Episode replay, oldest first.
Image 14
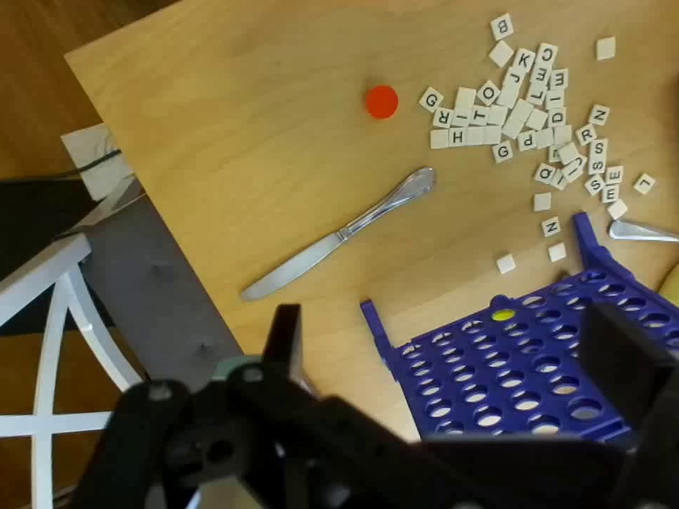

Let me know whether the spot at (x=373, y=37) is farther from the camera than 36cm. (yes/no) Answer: Yes.
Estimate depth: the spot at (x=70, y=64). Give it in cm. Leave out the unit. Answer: 47.8
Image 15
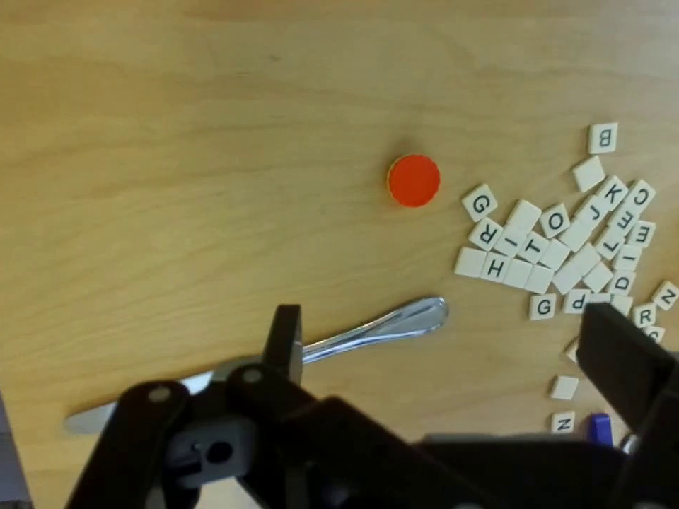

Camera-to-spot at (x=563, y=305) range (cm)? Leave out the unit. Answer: 38.1
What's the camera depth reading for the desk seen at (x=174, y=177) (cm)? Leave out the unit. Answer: 29.3
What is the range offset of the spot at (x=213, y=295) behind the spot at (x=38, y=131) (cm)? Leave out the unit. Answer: 4.6
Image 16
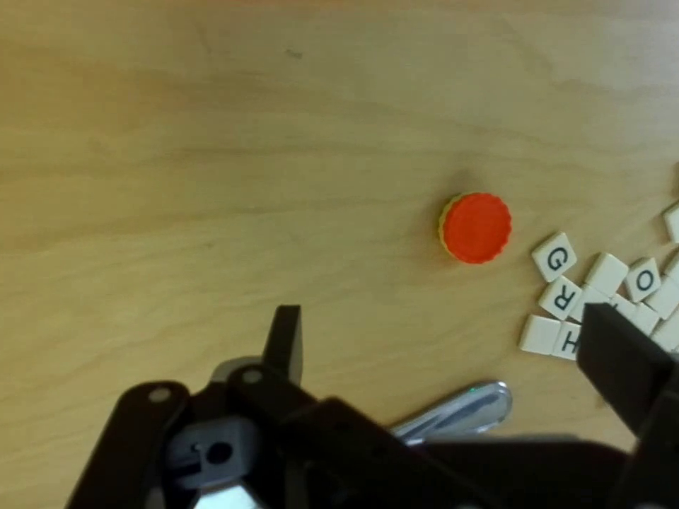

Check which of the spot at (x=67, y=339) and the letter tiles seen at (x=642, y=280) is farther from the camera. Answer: letter tiles seen at (x=642, y=280)
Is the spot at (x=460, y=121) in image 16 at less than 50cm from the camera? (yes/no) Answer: Yes.
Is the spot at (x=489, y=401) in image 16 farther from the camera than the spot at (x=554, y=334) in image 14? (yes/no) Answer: No.
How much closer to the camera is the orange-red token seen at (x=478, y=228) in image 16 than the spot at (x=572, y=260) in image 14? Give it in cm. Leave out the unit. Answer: 38.7
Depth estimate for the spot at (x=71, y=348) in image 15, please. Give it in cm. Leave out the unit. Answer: 30.7
